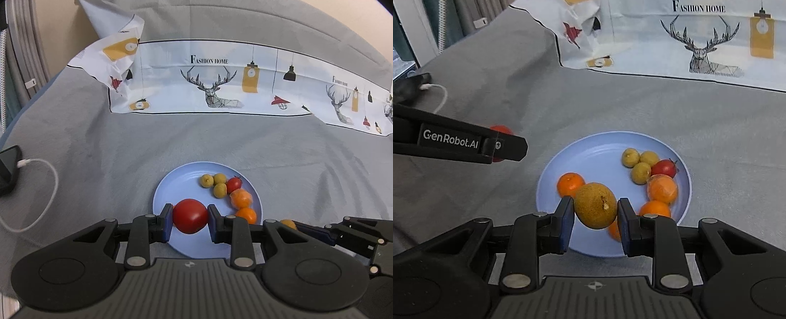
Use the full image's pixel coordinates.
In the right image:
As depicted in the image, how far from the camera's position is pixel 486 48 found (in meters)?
0.429

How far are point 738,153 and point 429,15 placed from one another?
1.086 metres

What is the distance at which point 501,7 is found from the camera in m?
0.921

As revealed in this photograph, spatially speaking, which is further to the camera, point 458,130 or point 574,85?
point 574,85

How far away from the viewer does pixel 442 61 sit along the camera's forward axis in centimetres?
38.7

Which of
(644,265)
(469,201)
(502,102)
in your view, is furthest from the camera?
(502,102)

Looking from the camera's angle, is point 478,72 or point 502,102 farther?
point 502,102

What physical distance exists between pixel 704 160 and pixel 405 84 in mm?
478

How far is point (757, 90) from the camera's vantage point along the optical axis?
43.4cm

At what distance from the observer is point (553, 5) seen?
54.4cm

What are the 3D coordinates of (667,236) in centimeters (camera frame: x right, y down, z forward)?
(2.5, 2.6, 8.3)

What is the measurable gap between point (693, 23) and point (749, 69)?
17.3 cm

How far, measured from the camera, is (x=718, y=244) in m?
0.073

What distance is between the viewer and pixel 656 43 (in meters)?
0.599

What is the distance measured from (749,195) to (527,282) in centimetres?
32.8

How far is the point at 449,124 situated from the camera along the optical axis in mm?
107

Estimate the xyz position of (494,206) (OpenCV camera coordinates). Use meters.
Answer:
(-0.137, 0.069, 0.368)
